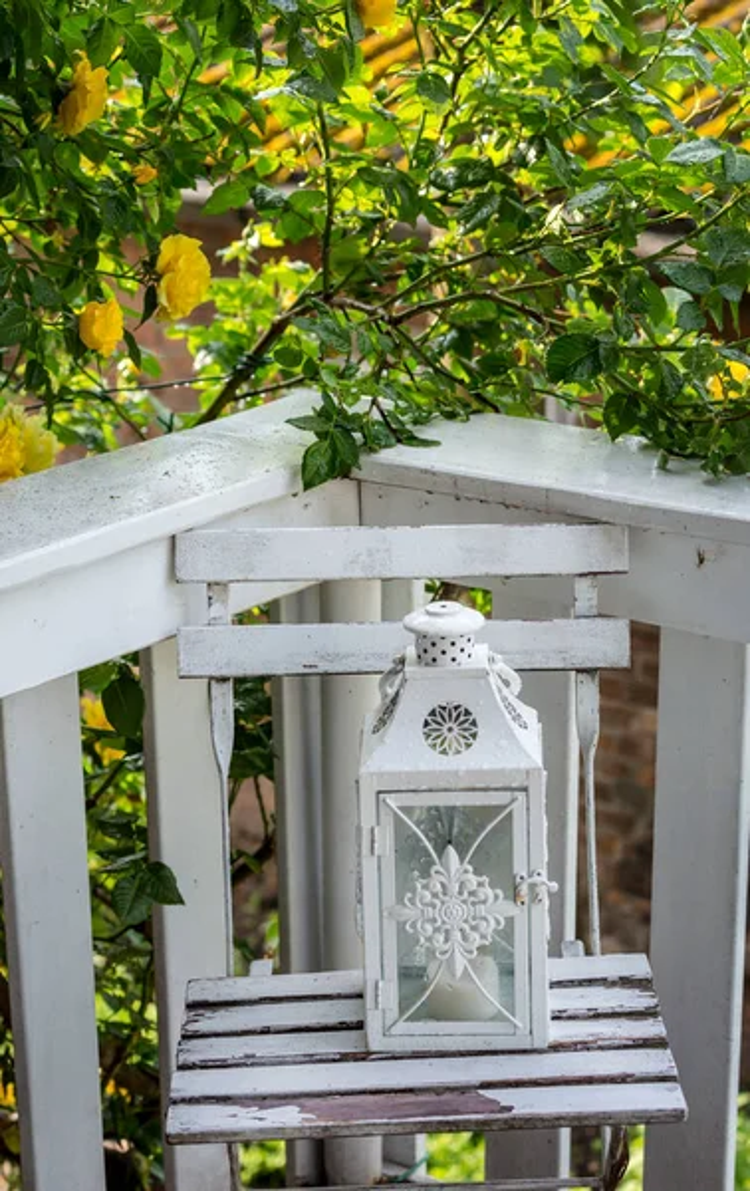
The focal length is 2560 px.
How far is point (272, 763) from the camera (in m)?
2.708
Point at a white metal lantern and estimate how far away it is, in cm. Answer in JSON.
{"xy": [455, 848], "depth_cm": 212.7}
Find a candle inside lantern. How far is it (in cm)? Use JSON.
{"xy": [465, 993], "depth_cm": 215.4}
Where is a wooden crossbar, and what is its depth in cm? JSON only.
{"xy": [397, 552], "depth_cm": 228.4}
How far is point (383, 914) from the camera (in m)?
2.141
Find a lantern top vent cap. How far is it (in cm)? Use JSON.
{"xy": [443, 620], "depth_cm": 209.9}
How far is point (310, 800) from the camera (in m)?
2.680
